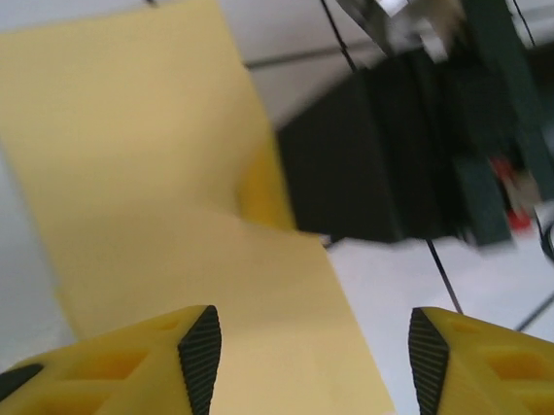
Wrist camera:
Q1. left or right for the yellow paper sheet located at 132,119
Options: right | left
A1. left

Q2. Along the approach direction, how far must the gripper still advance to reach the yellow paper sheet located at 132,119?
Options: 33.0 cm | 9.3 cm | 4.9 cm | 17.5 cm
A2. 9.3 cm

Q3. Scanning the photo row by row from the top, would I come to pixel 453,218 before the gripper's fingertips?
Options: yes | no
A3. yes

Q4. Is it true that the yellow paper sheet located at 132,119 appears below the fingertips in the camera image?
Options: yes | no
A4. no

